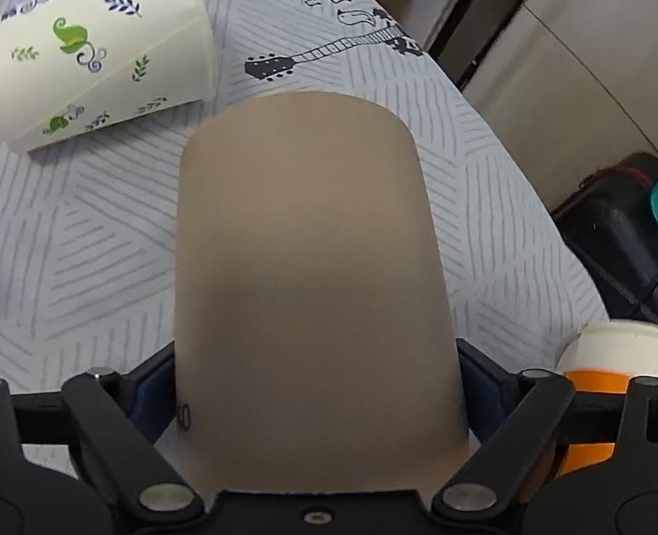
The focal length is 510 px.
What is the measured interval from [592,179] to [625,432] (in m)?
0.61

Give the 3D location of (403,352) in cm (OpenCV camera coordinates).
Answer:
(1.5, 1.7, 10.2)

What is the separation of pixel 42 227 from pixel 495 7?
1055mm

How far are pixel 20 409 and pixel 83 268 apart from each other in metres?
0.09

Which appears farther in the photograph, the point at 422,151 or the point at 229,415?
the point at 422,151

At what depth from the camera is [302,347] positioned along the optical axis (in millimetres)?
99

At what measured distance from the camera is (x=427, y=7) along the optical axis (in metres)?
0.95

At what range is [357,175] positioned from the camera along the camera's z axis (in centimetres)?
11.4

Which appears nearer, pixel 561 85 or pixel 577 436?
pixel 577 436

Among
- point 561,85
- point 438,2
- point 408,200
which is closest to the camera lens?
point 408,200

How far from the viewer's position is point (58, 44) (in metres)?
0.14

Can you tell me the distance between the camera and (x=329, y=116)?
0.12 metres

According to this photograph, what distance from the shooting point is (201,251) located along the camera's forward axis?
113 mm

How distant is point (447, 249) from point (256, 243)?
0.12 m

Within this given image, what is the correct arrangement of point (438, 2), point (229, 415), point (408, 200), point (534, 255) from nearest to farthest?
point (229, 415)
point (408, 200)
point (534, 255)
point (438, 2)

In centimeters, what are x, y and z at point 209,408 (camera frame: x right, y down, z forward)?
(-2.4, 2.9, 10.1)

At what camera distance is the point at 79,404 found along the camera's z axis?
7.9 centimetres

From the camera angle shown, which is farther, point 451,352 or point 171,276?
point 171,276

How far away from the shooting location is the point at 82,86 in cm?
14.8

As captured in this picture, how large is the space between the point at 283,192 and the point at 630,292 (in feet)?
1.83

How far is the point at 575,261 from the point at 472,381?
0.486ft

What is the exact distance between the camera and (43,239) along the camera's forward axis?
0.16 m

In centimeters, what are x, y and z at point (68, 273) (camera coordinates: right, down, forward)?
(-9.1, 0.3, 16.3)
